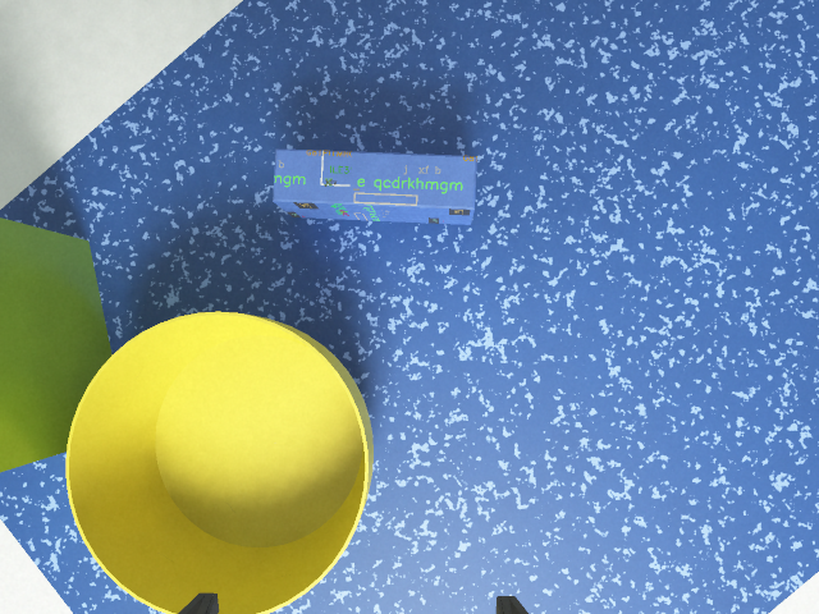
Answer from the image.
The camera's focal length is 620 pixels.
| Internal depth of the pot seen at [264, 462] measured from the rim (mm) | 49 |
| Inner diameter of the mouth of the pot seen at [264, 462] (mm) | 102 |
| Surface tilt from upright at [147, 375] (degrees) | 11 |
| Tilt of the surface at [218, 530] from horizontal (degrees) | 1 |
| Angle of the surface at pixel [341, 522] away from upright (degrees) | 14 |
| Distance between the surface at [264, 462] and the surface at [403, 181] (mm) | 129 |
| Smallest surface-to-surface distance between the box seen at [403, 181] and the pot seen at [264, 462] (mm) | 44 |
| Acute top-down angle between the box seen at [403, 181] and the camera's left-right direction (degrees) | 3 |
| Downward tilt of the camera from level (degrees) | 86 |
